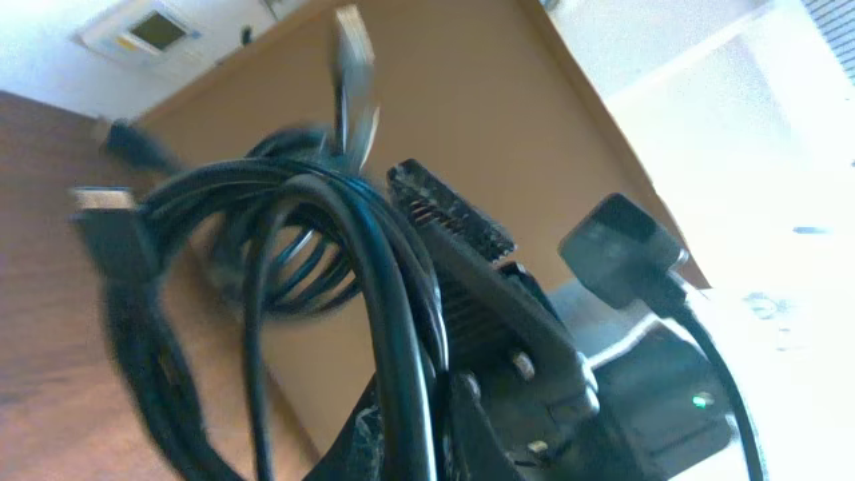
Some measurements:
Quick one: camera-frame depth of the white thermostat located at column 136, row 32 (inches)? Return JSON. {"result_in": 25.3}
